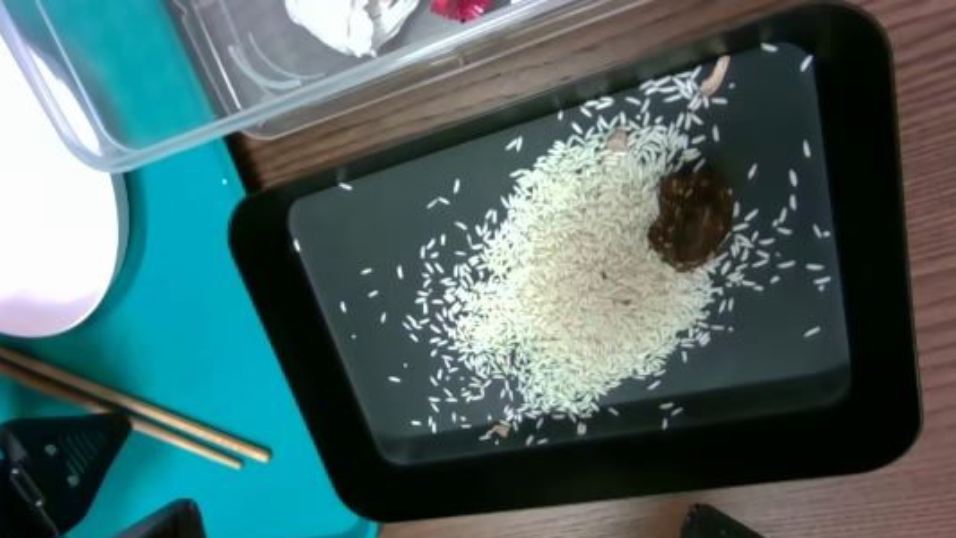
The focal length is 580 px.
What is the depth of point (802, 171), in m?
0.242
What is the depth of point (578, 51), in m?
0.249
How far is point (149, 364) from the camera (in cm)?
37.2
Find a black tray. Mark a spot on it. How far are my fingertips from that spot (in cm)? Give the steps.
Where the fingertips would meet: pixel (436, 534), depth ≈ 9.5 cm
Black tray: pixel (779, 422), depth ≈ 28.2 cm
Ahead = object depth − fingertip depth = 28.2 − 9.5 = 18.7 cm
Right of the fingertips ≈ 16.7 cm
Down from the fingertips ≈ 1.5 cm
Distance = √(ahead² + right² + down²) = √(18.7² + 16.7² + 1.5²) = 25.1 cm
